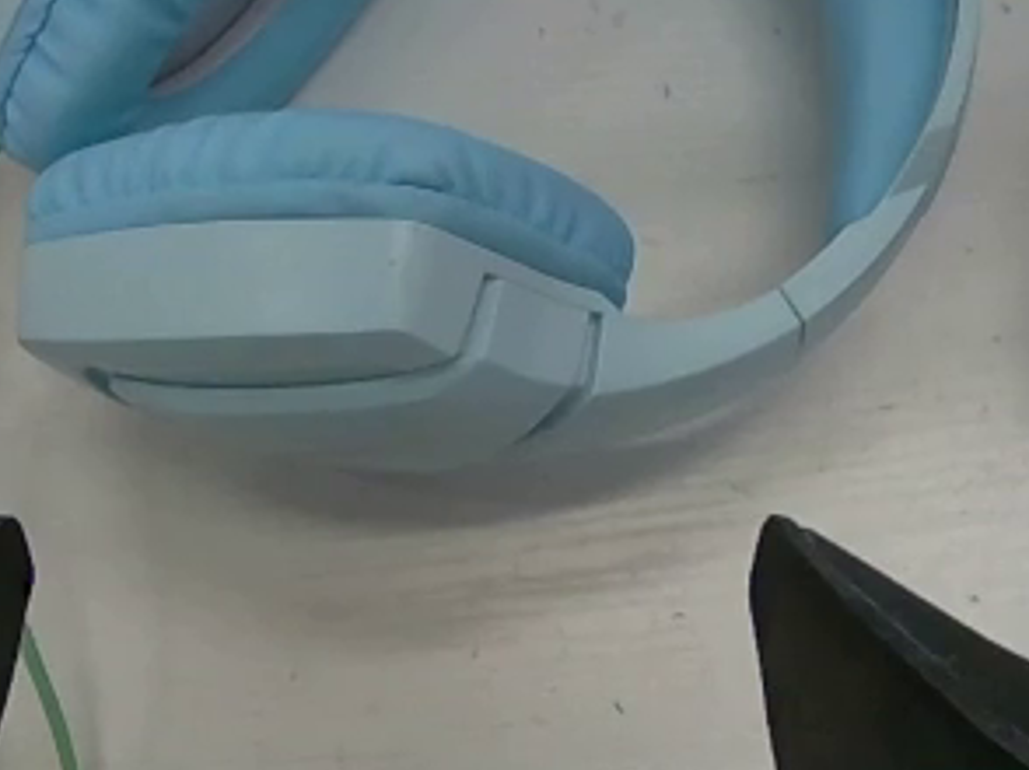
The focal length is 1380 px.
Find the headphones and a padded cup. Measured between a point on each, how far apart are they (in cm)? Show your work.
Headphones: pixel (376, 292), depth ≈ 22.6 cm
Padded cup: pixel (295, 162), depth ≈ 23.3 cm
Difference in the image plane ≈ 2.6 cm
Depth difference = 23.3 − 22.6 = 0.7 cm
Straight-line distance = √(difference in the image plane² + depth difference²) = √(2.6² + 0.7²) = 2.7 cm
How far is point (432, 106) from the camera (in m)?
0.334
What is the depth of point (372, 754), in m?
0.301
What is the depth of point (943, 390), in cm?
30.5
